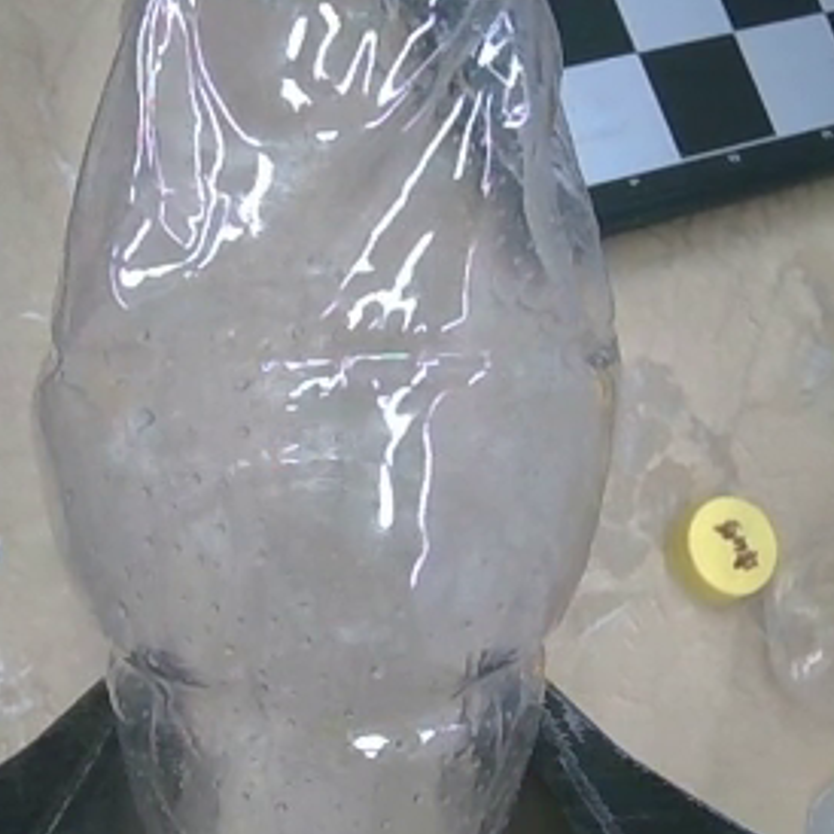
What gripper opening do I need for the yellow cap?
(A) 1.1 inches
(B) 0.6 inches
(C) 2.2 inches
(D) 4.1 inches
A
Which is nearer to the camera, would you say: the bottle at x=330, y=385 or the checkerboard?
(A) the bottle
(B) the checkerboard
A
